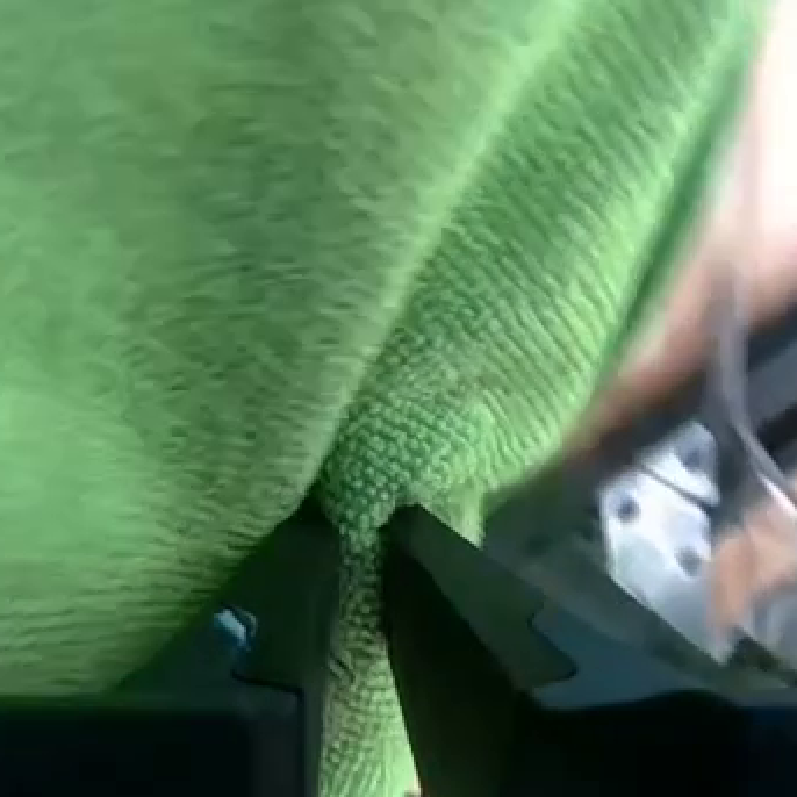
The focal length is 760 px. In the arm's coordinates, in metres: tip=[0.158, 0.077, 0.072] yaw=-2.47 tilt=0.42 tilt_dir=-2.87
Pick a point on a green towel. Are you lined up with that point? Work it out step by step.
Green towel: at (242, 291)
Going straight down, the gripper lands at: (193, 313)
Error right in the image ≈ -0.011 m, after correcting for the viewing angle (in raw pixels, the point is right of the landing spot)
Error up in the image ≈ 0.033 m
Image right, in the arm's axes = (cos(yaw), sin(yaw)) = (cos(-2.47), sin(-2.47)) = (-0.783, -0.622)
Image up, in the arm's axes = (-sin(yaw), cos(yaw)) = (0.622, -0.783)
Move = error right · image right + error up · image up = -0.011 · (-0.783, -0.622) + 0.033 · (0.622, -0.783) = (0.029, -0.019) m
Goal = tip + move = (0.158, 0.077) + (0.029, -0.019) = (0.187, 0.058) m
Distance to move = √(0.029² + (-0.019)²) = 0.035 m
Lined up (within 0.02 m)? 0.035 ≥ 0.02, so no
